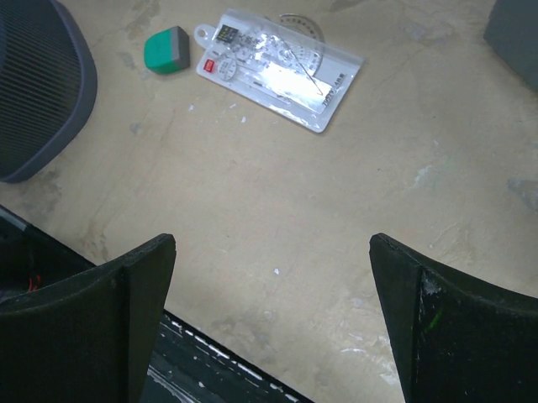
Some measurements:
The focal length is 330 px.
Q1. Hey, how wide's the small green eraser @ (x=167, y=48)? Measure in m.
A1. 0.054 metres.

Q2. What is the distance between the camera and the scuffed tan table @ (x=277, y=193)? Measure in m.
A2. 0.337 metres.

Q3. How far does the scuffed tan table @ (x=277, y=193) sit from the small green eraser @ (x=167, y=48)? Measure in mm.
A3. 213 millimetres.

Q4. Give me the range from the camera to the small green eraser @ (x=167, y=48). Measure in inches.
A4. 14.8 inches.

